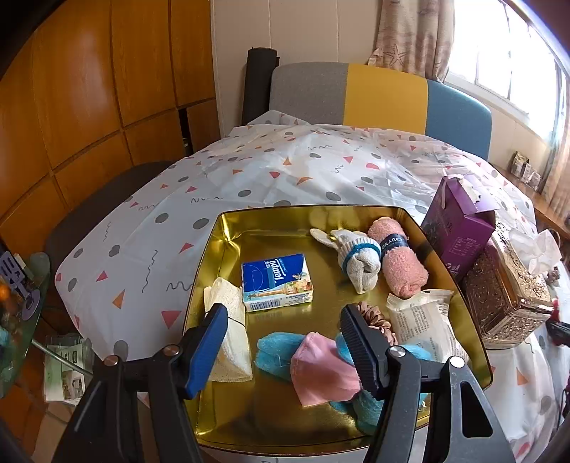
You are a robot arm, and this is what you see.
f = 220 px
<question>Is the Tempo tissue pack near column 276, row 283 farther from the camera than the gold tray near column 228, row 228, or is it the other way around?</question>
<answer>The gold tray</answer>
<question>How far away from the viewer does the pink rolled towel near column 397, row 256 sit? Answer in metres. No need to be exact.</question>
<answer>Around 0.24 metres</answer>
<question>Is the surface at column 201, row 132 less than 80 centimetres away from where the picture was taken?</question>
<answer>Nope</answer>
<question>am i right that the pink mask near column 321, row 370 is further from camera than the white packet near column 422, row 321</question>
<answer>Nope</answer>
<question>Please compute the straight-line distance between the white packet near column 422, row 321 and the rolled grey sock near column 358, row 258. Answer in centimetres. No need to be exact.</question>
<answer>Around 9 centimetres</answer>
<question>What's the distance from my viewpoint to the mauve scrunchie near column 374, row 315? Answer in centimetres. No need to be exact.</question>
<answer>Around 21 centimetres</answer>
